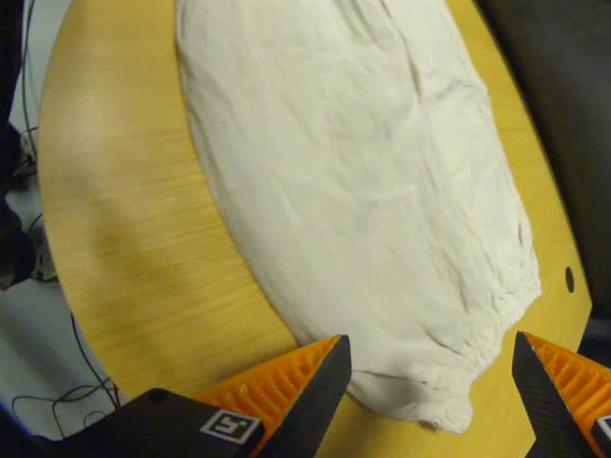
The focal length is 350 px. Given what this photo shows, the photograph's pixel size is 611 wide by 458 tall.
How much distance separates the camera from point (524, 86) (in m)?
0.554

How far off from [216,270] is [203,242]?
1.7cm

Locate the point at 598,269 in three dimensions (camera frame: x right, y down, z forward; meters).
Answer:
(0.614, 0.125, 0.544)

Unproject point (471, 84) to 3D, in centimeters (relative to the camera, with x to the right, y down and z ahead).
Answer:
(21.0, -22.1, 38.1)

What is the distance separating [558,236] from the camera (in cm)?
50.2

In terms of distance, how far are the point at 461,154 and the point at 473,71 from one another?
194 millimetres

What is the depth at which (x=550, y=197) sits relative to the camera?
51.4 centimetres

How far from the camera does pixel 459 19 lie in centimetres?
46.1

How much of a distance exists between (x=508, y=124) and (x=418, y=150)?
1.077 ft

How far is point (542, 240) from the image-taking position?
17.33 inches

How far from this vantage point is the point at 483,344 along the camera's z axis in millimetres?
257

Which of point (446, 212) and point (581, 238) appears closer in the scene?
point (446, 212)

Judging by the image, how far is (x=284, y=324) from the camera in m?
0.189

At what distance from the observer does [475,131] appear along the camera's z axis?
35.0 cm

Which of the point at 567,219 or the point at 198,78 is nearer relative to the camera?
the point at 198,78

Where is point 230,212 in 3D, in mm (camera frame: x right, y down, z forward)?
(-41, -9, 183)

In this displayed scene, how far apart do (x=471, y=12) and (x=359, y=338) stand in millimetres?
731

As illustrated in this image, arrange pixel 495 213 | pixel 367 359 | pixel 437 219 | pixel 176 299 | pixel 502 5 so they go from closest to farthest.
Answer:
pixel 176 299
pixel 367 359
pixel 437 219
pixel 495 213
pixel 502 5

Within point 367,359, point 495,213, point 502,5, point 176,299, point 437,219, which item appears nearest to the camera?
point 176,299

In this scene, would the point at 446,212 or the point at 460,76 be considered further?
the point at 460,76

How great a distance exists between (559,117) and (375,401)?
0.668 meters

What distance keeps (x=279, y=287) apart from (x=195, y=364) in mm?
67

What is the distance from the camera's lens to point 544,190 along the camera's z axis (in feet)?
1.652
